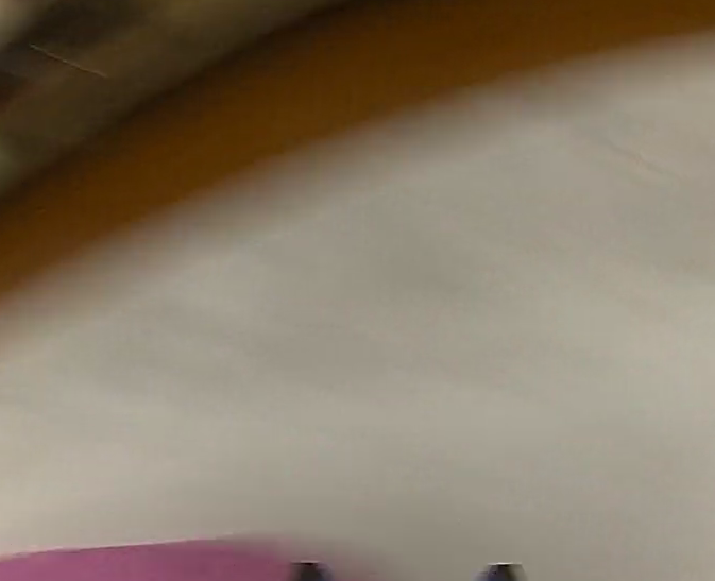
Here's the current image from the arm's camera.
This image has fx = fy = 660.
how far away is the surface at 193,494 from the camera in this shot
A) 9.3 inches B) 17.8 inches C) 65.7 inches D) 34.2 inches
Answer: A)
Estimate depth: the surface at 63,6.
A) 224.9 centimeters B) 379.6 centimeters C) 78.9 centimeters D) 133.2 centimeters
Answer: D)
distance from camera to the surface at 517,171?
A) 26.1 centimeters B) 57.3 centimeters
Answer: A)
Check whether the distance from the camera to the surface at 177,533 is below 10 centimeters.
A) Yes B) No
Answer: B)
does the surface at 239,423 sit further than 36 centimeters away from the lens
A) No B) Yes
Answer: A)
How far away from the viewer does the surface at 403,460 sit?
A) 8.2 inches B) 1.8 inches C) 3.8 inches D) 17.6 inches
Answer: A)
